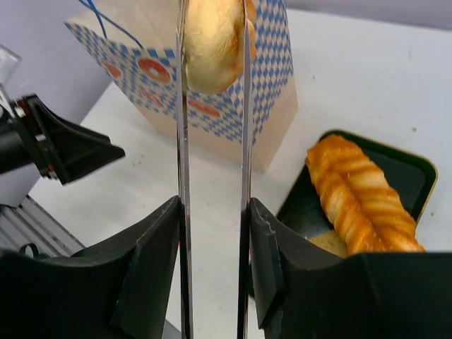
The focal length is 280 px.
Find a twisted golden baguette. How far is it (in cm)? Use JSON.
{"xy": [360, 194], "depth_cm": 37.3}
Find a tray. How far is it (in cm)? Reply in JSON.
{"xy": [417, 176], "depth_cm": 42.5}
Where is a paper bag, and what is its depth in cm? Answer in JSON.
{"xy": [229, 121], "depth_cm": 36.9}
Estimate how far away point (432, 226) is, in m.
0.40
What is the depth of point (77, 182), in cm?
65.3
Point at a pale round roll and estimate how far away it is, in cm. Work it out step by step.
Position in the image: (214, 42)
Endpoints: (184, 47), (243, 47)
Span in pixels = 243 - 184 = 59 px
Physical span ≈ 3.0 cm
Distance = focal length * physical span / span in pixels = 280 * 3.0 / 59 = 14.2 cm
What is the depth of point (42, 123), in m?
0.30
